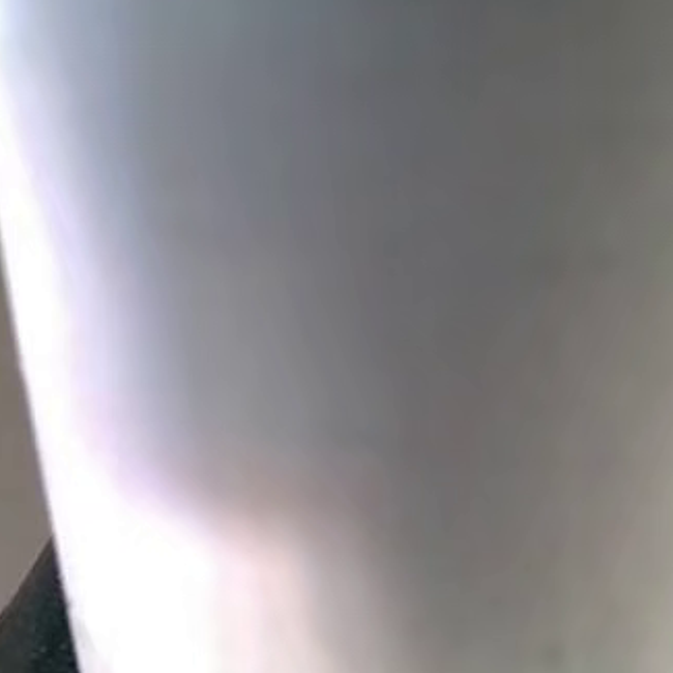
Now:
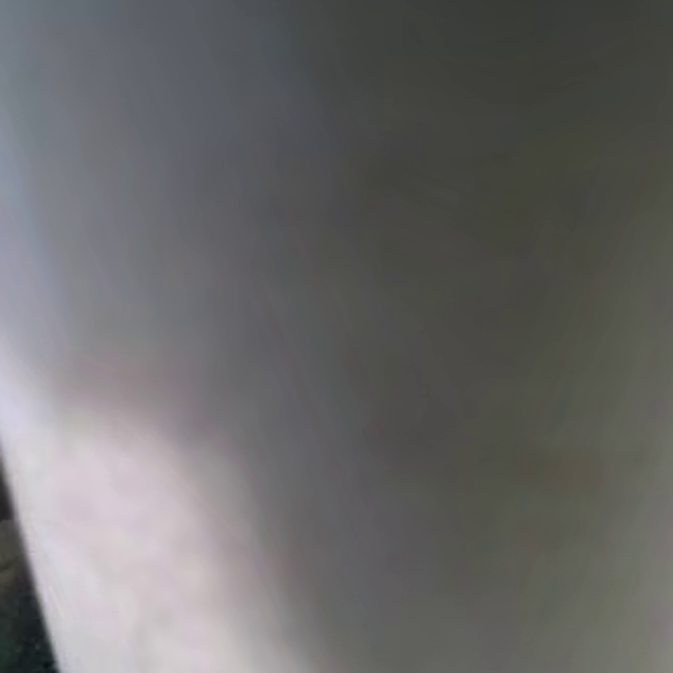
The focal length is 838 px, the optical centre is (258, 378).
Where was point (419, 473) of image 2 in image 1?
out of view
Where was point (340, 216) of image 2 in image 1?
out of view
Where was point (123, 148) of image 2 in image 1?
out of view
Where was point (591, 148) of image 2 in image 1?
out of view
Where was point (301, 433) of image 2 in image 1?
out of view
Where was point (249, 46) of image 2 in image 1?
out of view
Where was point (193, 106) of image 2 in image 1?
out of view
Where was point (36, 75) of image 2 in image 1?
out of view
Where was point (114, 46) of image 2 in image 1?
out of view
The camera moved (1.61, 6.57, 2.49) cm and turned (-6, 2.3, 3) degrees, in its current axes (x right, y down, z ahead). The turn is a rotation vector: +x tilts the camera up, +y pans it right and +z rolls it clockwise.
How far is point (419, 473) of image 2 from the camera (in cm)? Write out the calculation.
Same point in image 1: out of view, so can't triangulate
Depth ≈ 5.2 cm
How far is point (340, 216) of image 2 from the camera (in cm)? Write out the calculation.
Same point in image 1: out of view, so can't triangulate
Depth ≈ 4.7 cm
